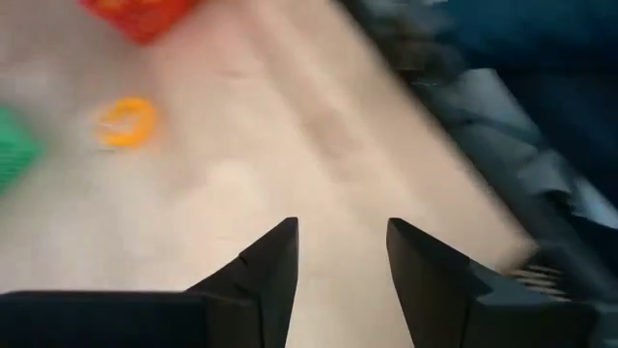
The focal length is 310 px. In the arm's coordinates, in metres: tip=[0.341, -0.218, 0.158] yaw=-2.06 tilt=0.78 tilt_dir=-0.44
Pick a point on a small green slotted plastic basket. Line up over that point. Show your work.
Small green slotted plastic basket: at (20, 149)
Spot straight below the gripper: (335, 284)
Error right in the image ≈ -0.298 m
Error up in the image ≈ 0.120 m
Image right, in the arm's axes = (cos(yaw), sin(yaw)) = (cos(-2.06), sin(-2.06)) = (-0.470, -0.883)
Image up, in the arm's axes = (-sin(yaw), cos(yaw)) = (0.883, -0.470)
Move = error right · image right + error up · image up = -0.298 · (-0.470, -0.883) + 0.120 · (0.883, -0.470) = (0.246, 0.207) m
Target = tip + move = (0.341, -0.218) + (0.246, 0.207) = (0.587, -0.011) m
Distance to move = √(0.246² + 0.207²) = 0.322 m
Lined up already (within 0.02 m)? 0.322 ≥ 0.02, so no
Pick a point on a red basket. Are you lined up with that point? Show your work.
Red basket: at (145, 18)
Spot straight below the gripper: (335, 284)
Error right in the image ≈ -0.209 m
Error up in the image ≈ 0.284 m
Image right, in the arm's axes = (cos(yaw), sin(yaw)) = (cos(-2.06), sin(-2.06)) = (-0.470, -0.883)
Image up, in the arm's axes = (-sin(yaw), cos(yaw)) = (0.883, -0.470)
Move = error right · image right + error up · image up = -0.209 · (-0.470, -0.883) + 0.284 · (0.883, -0.470) = (0.349, 0.051) m
Target = tip + move = (0.341, -0.218) + (0.349, 0.051) = (0.690, -0.167) m
Distance to move = √(0.349² + 0.051²) = 0.353 m
Lined up (within 0.02 m)? 0.353 ≥ 0.02, so no
